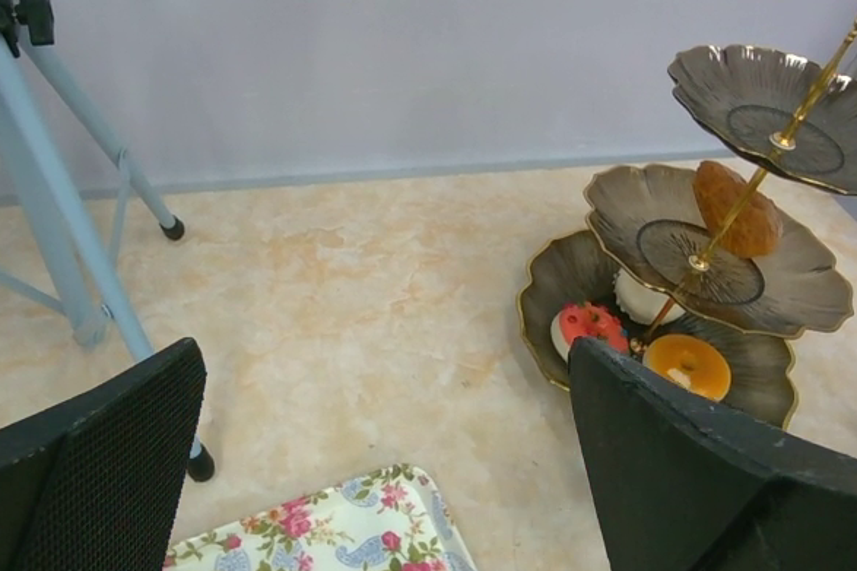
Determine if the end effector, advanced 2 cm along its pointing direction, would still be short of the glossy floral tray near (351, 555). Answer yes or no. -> Yes.
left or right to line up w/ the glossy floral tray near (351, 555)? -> Left.
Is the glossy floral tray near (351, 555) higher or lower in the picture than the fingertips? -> Lower.
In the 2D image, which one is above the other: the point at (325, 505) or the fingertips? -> The fingertips.
